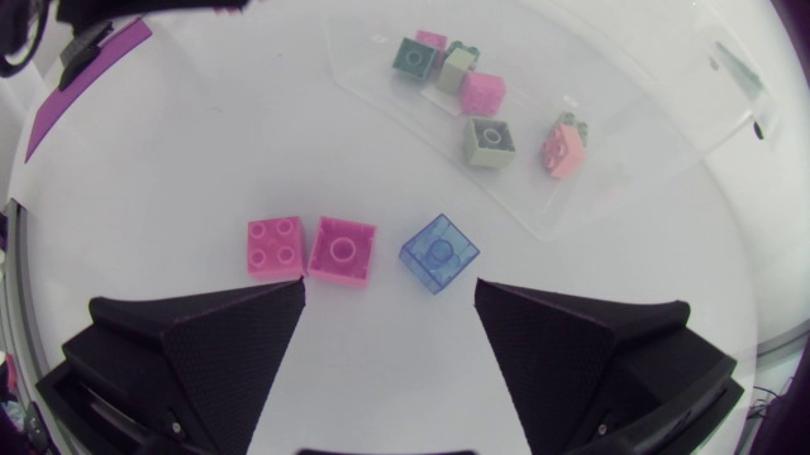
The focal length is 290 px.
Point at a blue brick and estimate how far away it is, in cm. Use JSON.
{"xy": [437, 253], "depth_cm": 15.3}
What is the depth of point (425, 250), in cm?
15.2
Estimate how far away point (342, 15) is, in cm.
30.1
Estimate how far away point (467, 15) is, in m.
0.34
